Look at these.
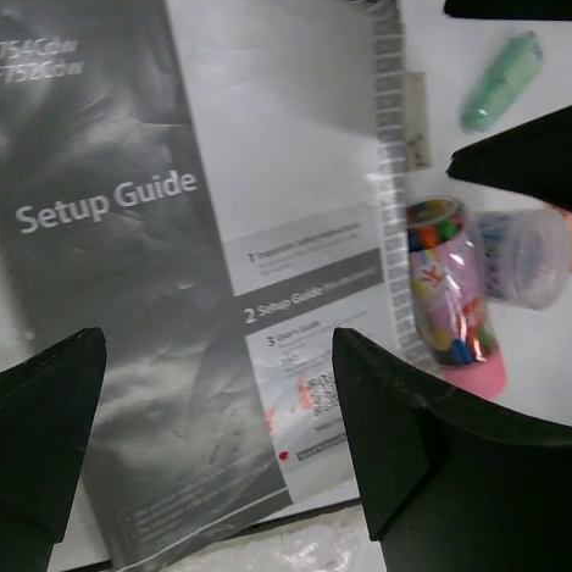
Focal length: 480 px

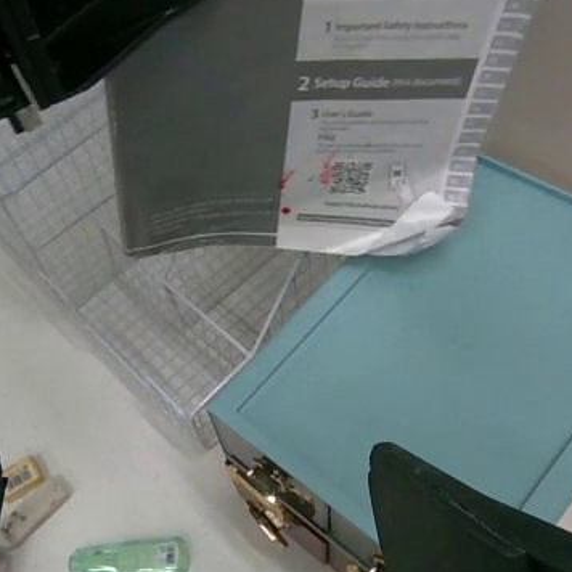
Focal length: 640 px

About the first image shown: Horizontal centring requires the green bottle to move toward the left.
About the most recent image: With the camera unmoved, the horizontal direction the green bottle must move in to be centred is right.
